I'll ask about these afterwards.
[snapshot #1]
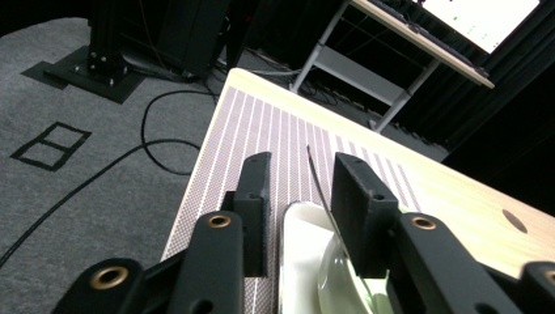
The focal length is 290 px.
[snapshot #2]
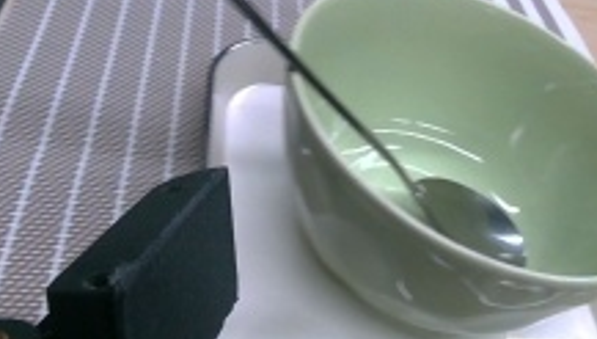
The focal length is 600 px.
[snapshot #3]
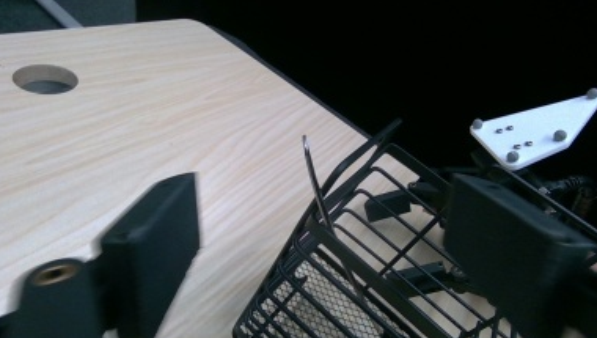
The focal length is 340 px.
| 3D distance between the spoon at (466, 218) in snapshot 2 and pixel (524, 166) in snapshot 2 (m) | 0.04 |
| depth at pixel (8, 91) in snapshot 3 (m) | 0.28 |
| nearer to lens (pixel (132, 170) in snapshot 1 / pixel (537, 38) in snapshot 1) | pixel (132, 170) in snapshot 1 |
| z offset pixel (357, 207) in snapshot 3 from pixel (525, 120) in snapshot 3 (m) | 0.09 |
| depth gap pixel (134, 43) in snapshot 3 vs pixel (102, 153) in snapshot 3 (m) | 0.13 |
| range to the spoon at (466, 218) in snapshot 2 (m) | 0.19 |
